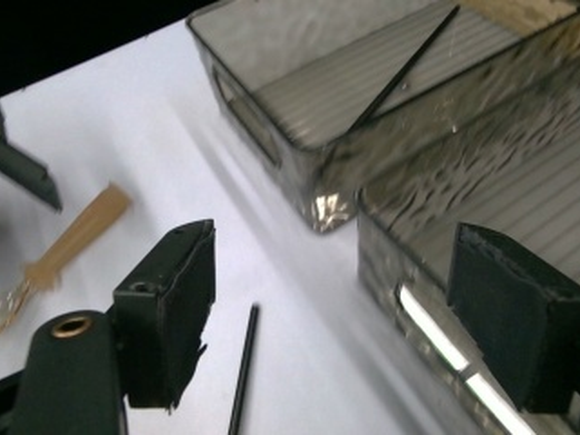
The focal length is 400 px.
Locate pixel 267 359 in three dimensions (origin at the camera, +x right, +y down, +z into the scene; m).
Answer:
(-0.012, 0.074, 0.206)

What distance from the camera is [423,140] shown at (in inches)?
8.74

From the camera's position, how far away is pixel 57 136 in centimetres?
33.1

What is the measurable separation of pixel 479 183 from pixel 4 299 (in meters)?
0.298

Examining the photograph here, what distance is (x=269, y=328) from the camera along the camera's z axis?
215 millimetres

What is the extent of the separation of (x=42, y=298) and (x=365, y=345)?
20.0 cm

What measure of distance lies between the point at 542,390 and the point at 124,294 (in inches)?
2.93

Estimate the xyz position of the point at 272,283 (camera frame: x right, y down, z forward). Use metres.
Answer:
(-0.010, 0.039, 0.230)

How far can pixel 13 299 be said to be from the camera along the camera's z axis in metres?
0.242

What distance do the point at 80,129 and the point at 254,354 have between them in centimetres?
24.9

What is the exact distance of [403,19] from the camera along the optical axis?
1.146ft

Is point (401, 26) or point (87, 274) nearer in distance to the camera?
point (87, 274)

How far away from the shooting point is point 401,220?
0.209 meters

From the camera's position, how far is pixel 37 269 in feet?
0.802

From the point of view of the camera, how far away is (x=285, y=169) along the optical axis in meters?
0.221

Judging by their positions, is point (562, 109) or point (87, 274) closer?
point (562, 109)

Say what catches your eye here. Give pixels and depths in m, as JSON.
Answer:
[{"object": "pale plastic spoon", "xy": [37, 265], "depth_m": 0.245}]

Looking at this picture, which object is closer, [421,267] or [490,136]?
[421,267]
